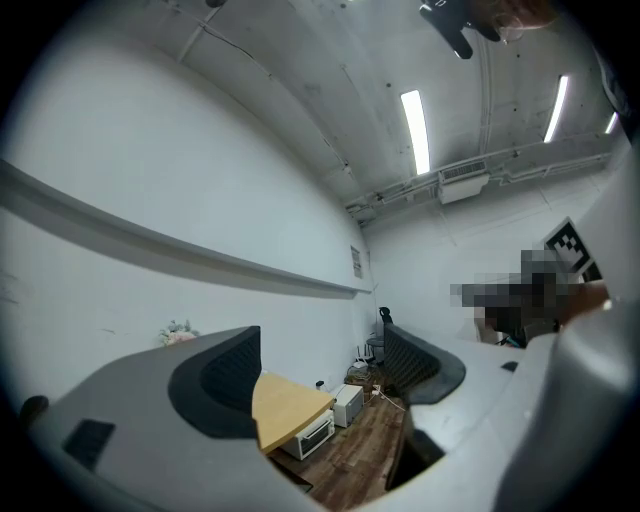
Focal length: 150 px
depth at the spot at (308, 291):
1.61 m
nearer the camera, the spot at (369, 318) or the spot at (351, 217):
the spot at (369, 318)
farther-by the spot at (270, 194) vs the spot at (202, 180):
0.52 m
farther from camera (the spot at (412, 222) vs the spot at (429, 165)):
the spot at (412, 222)
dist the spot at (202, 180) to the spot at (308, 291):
1.36 m
